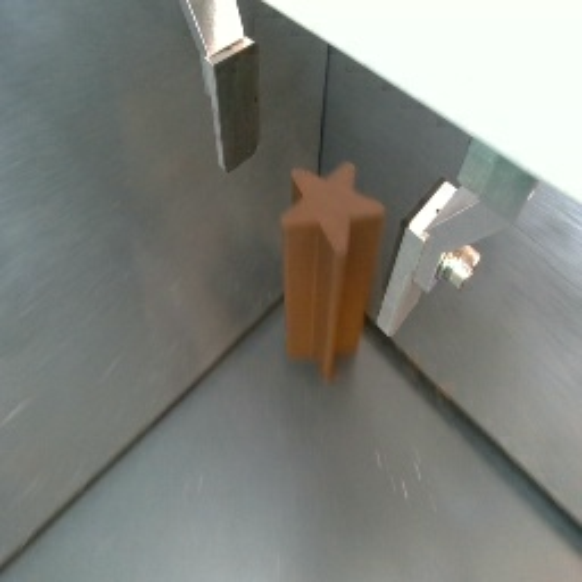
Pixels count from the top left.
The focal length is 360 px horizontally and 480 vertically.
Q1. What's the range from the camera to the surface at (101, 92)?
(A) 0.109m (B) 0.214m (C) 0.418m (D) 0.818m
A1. B

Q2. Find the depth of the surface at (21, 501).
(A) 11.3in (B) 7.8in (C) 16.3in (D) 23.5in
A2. B

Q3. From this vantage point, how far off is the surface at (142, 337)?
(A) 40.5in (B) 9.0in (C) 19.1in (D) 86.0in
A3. B

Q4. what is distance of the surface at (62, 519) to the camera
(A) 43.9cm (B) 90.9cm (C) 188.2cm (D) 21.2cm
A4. D

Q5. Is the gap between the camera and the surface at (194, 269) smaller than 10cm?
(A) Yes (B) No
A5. B

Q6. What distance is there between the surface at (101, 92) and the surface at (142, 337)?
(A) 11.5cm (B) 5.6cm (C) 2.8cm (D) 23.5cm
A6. A

